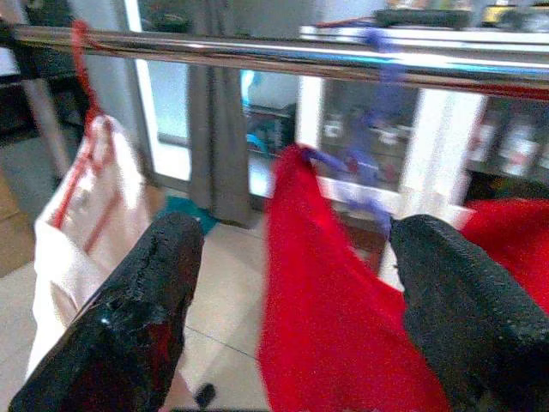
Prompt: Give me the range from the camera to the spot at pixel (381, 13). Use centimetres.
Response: 84.2 cm

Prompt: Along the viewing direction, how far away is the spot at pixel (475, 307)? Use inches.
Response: 2.6 in

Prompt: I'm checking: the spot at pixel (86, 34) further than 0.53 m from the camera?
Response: No

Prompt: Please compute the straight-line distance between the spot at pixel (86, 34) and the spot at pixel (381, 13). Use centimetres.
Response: 74.9 cm

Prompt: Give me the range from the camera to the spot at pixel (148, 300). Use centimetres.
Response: 6.5 cm

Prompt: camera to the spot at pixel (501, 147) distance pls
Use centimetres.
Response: 83.0 cm

